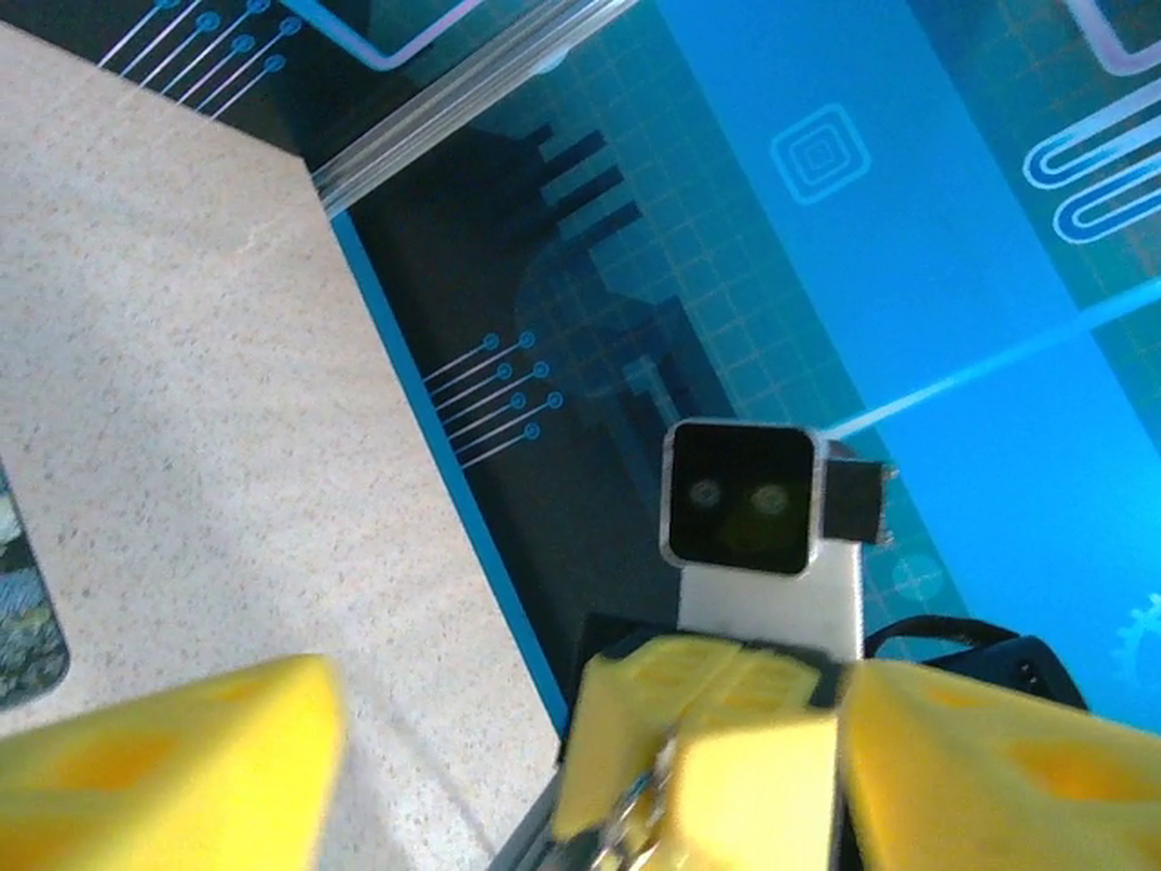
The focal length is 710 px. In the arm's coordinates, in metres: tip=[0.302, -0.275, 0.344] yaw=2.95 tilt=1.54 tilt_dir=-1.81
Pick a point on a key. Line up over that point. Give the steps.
Key: pixel (635, 812)
Spot straight below the gripper: left of the image
Gap right in the image ≈ 0.028 m
Gap up in the image ≈ 0.001 m
Image right, in the arm's axes = (cos(yaw), sin(yaw)) = (cos(2.95), sin(2.95)) = (-0.982, 0.190)
Image up, in the arm's axes = (-sin(yaw), cos(yaw)) = (-0.190, -0.982)
Move = gap right * image right + gap up * image up = 0.028 * (-0.982, 0.190) + 0.001 * (-0.190, -0.982) = (-0.028, 0.004) m
Goal = tip + move = (0.302, -0.275) + (-0.028, 0.004) = (0.274, -0.271) m
Distance to move = sqrt((-0.028)^2 + 0.004^2) = 0.028 m
Lined up already (within 0.02 m)? 0.028 >= 0.02, so no
